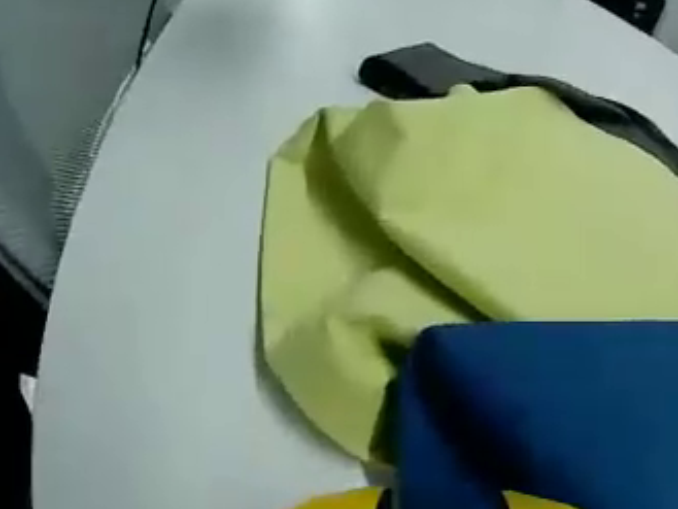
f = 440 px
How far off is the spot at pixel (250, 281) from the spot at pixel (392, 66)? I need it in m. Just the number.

0.213

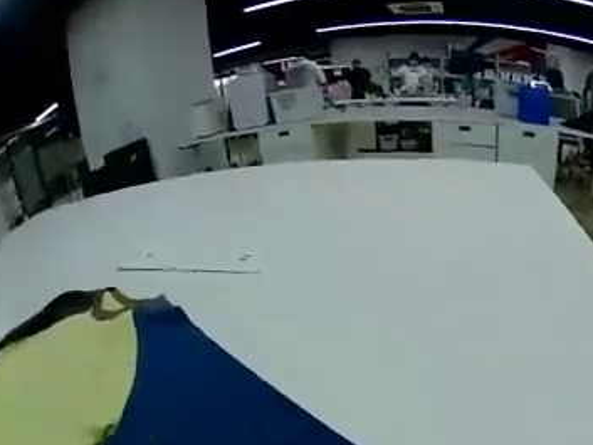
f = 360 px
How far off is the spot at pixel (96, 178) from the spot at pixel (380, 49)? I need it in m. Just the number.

5.021

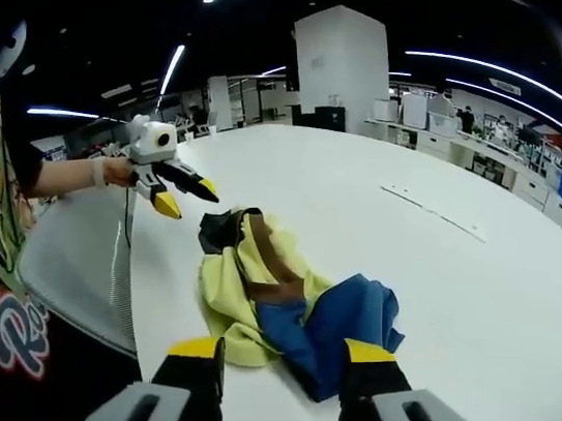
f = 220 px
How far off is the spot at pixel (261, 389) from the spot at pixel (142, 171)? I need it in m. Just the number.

0.325

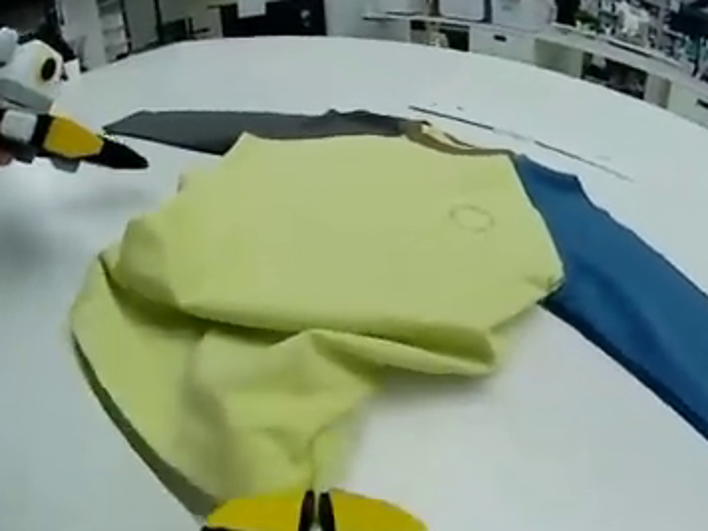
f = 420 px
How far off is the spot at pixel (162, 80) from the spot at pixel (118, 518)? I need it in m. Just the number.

0.929

